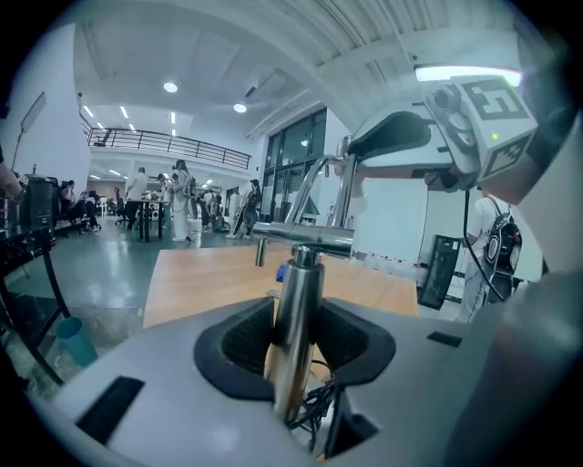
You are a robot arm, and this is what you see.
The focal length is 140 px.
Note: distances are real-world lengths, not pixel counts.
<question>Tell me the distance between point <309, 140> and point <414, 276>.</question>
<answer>Around 15.1 ft.</answer>
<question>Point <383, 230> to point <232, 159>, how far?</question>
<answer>~19.6 ft</answer>
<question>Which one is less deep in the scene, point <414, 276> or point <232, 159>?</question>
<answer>Closer: point <414, 276></answer>
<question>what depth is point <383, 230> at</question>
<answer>Roughly 7.8 ft.</answer>
